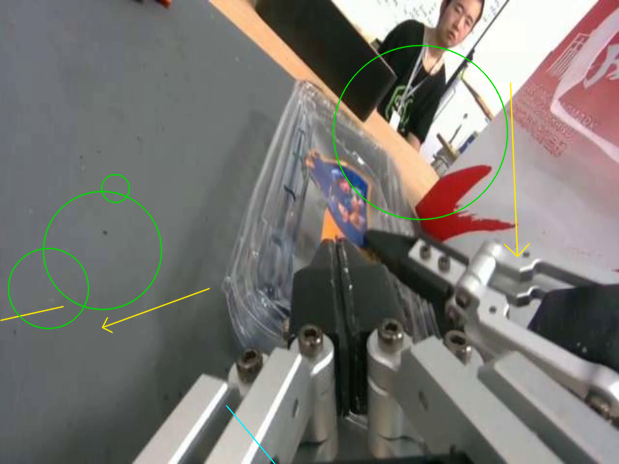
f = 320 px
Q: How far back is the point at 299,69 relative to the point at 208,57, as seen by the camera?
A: About 0.186m
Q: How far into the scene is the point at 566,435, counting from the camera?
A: About 0.065m
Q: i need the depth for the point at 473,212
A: About 0.345m
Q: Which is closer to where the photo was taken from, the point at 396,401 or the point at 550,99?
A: The point at 396,401
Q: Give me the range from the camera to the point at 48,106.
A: About 0.126m
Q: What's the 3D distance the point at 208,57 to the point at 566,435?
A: About 0.272m
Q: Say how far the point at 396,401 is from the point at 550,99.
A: About 0.344m
